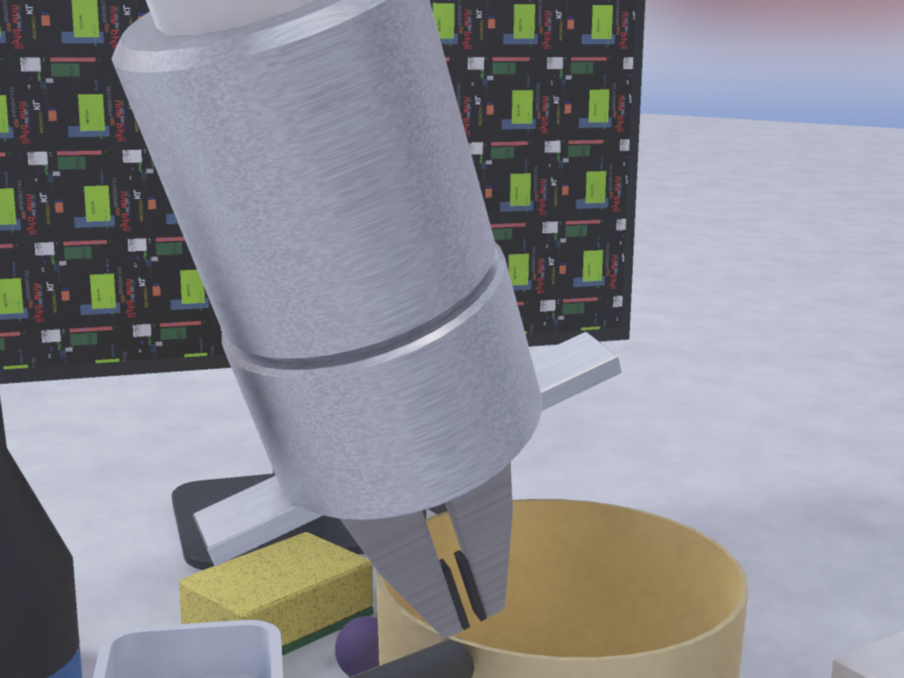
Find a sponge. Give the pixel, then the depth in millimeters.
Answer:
(284, 590), 809 millimeters

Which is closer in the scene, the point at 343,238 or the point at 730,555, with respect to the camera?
the point at 343,238

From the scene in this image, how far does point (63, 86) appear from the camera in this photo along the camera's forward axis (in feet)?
2.916

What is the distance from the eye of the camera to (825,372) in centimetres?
146.3

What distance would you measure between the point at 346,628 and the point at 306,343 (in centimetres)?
54.2

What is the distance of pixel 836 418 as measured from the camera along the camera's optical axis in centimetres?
129.9

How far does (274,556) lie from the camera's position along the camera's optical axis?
0.859 meters

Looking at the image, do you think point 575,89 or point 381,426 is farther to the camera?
point 575,89

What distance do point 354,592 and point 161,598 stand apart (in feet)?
0.485

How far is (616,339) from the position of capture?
1068 mm

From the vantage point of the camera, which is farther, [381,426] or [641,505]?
[641,505]

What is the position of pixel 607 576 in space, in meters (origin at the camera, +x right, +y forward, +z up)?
(0.097, 0.771, -0.148)

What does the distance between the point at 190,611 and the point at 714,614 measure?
0.343 m

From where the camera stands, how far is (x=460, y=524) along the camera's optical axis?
32.4cm

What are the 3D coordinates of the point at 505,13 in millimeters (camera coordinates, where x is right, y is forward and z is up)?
(42, 969, 255)

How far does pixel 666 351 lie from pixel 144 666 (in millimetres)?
925

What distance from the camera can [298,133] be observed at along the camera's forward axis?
0.778ft

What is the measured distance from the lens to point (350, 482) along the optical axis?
0.278 m
